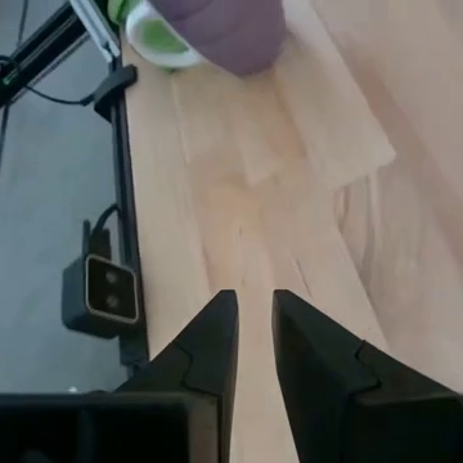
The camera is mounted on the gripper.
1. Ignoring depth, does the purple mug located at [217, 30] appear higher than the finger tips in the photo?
Yes.
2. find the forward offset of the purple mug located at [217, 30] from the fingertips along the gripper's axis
About 22 cm.
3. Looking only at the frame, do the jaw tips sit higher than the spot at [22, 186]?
No.
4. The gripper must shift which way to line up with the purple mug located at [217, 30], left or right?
It's left for the purple mug located at [217, 30].
